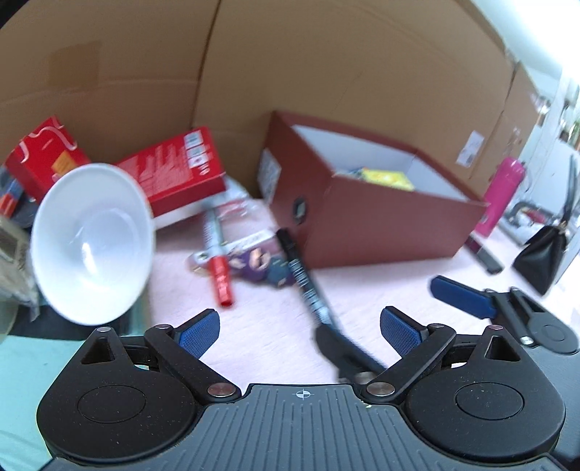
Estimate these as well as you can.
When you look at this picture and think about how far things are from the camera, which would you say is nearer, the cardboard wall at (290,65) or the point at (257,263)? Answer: The point at (257,263)
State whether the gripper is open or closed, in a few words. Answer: The gripper is open.
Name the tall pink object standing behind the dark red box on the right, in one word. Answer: Bottle
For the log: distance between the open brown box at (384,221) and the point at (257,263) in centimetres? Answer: 13.0 cm
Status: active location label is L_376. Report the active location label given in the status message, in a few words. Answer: L_376
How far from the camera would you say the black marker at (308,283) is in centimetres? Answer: 23.3 cm
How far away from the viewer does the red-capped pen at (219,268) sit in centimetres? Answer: 22.0 cm
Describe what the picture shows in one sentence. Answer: A black robotic gripper reaches over a white table holding pens, a dark red open box, red-and-white boxes and a round white object, with cardboard behind them.
